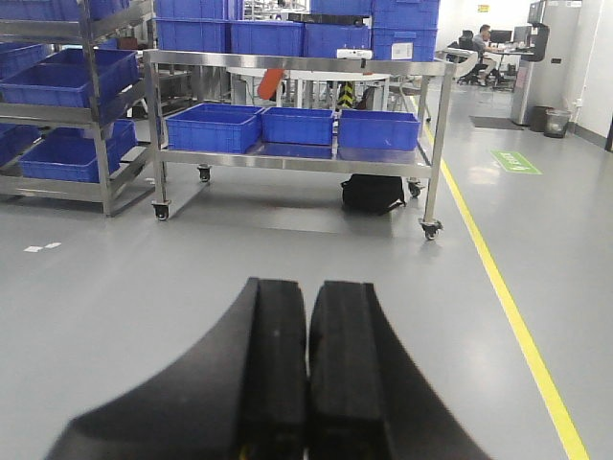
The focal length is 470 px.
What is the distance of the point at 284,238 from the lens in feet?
7.720

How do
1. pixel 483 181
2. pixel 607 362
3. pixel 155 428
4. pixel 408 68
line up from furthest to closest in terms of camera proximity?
1. pixel 483 181
2. pixel 408 68
3. pixel 607 362
4. pixel 155 428

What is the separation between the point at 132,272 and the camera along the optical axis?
6.640 feet

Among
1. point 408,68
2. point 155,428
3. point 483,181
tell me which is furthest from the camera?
point 483,181

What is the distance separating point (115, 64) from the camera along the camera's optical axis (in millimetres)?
2629

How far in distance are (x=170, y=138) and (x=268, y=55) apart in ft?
2.236

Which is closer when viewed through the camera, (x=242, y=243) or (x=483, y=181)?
(x=242, y=243)

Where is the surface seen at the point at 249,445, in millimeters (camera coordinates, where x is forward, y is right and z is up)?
(70, -7, -35)

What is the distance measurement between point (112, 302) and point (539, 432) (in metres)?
1.482

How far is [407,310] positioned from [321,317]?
1.816 metres

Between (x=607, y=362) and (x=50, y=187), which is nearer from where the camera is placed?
(x=607, y=362)

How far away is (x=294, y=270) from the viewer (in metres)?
2.065

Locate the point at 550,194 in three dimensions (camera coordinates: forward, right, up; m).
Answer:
(3.077, 1.646, 0.096)

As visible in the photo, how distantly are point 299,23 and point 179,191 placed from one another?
49.48 inches

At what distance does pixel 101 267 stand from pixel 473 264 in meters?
1.669

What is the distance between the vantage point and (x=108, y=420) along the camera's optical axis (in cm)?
6.2

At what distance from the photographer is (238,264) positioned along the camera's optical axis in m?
2.097

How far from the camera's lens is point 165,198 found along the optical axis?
2526 millimetres

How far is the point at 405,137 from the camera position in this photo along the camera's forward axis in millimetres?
2626

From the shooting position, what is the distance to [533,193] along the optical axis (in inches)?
121.82

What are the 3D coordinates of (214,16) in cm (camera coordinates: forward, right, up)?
(228.0, -39.0, 92.2)

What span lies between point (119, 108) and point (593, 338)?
247.9 centimetres
